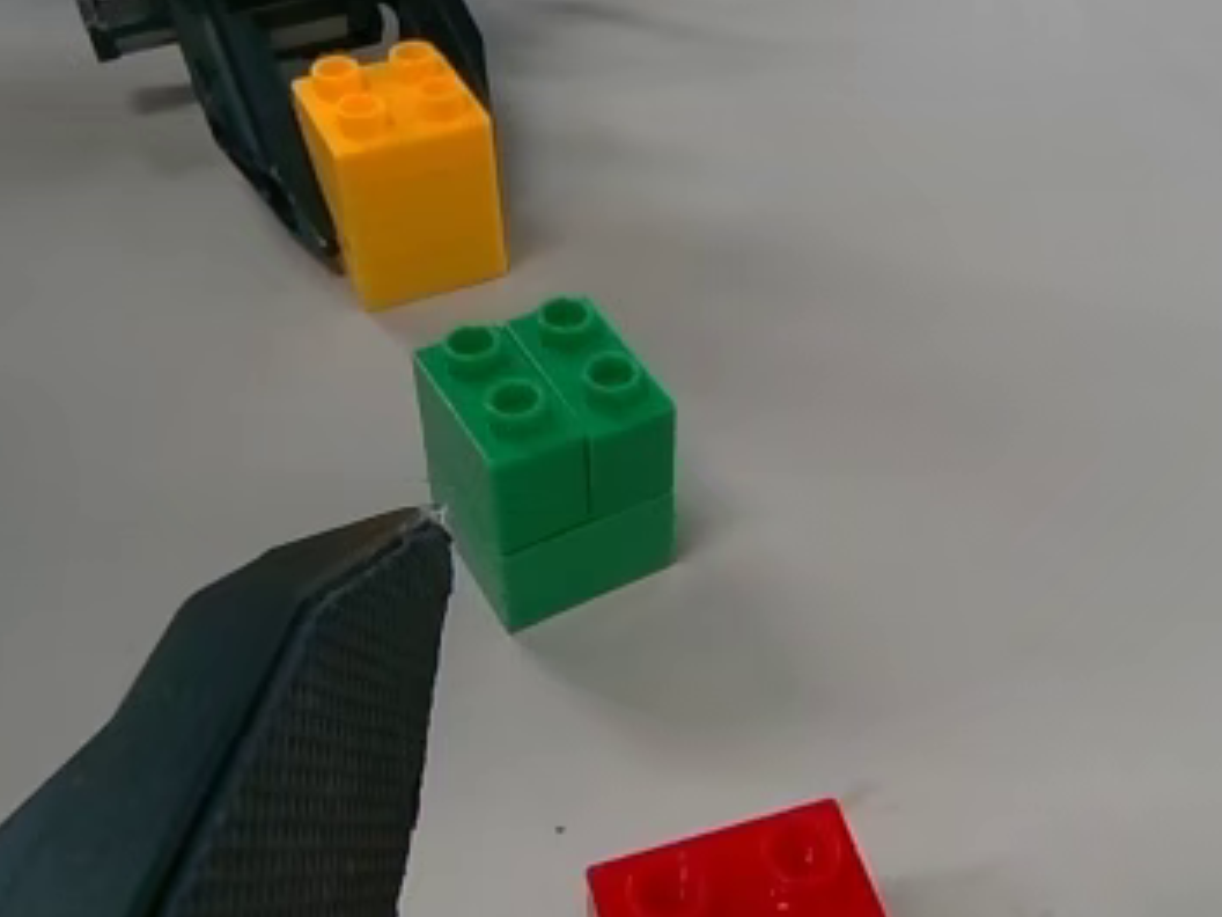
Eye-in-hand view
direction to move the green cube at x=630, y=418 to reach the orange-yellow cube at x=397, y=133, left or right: left
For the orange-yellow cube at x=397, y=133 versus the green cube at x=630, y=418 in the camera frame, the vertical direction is up.
